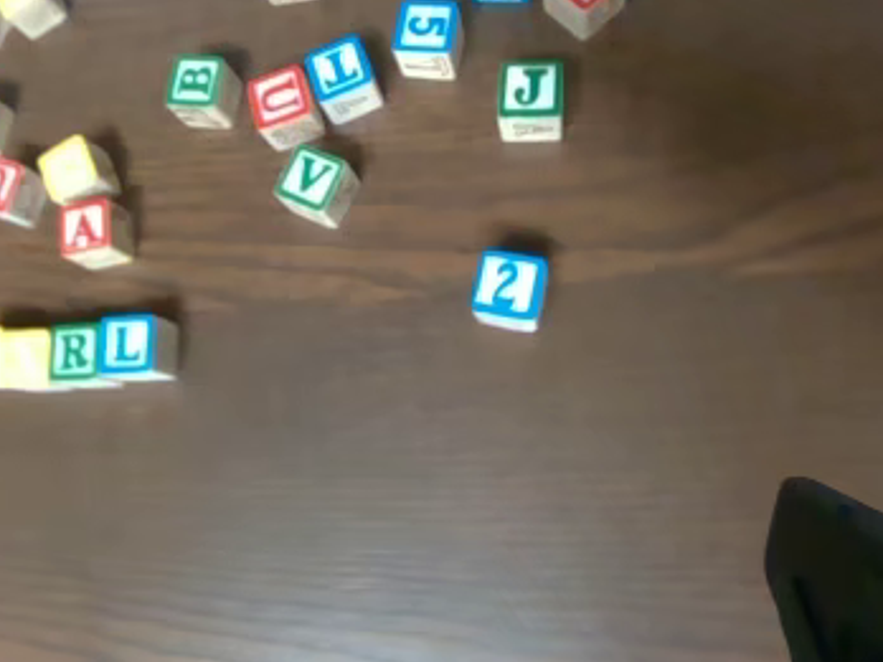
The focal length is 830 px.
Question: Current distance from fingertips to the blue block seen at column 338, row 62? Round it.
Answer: 36 centimetres

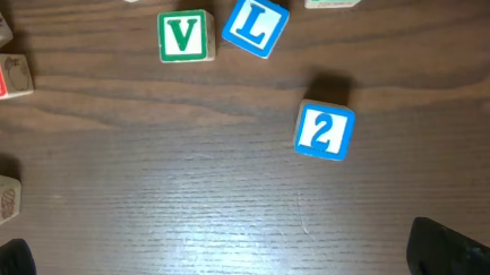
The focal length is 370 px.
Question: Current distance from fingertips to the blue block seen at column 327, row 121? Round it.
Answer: 14 centimetres

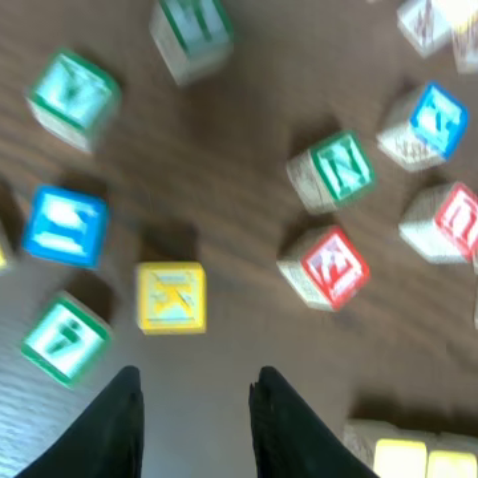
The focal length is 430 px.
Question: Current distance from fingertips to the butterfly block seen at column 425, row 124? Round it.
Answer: 21 centimetres

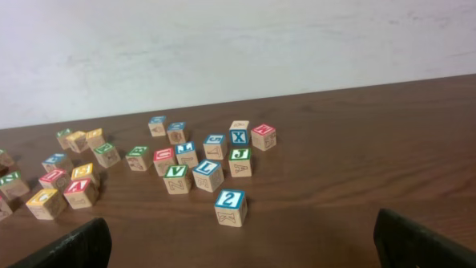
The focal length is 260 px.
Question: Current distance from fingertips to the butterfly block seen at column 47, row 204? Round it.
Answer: 37 centimetres

